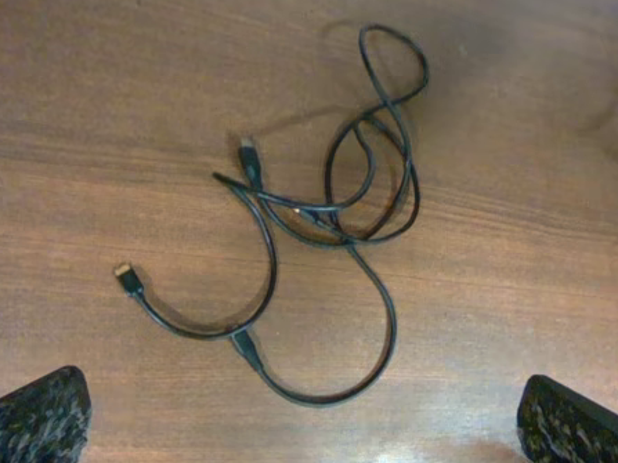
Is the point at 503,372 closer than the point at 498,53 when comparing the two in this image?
Yes

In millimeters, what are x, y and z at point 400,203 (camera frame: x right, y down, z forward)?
(99, -30, 489)

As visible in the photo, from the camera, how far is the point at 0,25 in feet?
1.287

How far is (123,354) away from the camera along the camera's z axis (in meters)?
0.375

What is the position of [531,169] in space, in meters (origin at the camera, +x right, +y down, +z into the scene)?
(0.280, -0.078, 0.560)

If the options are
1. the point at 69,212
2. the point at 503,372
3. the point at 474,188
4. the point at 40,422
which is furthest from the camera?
the point at 474,188

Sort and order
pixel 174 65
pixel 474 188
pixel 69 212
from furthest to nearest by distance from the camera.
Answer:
pixel 474 188 → pixel 174 65 → pixel 69 212

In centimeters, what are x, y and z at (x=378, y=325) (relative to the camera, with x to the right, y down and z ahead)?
(7.0, 9.5, 45.4)

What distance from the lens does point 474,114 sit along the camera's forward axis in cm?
54.7

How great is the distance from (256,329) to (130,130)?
0.216 m

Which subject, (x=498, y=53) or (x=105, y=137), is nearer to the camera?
(x=105, y=137)

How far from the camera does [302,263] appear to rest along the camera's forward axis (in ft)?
1.444

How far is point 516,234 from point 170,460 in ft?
1.445

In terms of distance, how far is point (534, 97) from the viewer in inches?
23.02

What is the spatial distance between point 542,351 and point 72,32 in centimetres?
59.3

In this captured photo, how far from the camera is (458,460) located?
45.5cm

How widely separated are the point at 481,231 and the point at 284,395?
0.291 metres

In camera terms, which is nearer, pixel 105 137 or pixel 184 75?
pixel 105 137

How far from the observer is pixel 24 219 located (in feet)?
1.213

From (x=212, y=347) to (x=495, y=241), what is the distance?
13.39 inches

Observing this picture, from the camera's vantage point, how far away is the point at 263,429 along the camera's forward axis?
39.9 centimetres

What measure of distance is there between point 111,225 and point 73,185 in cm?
4.6

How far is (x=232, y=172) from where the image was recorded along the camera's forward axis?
43.5 cm
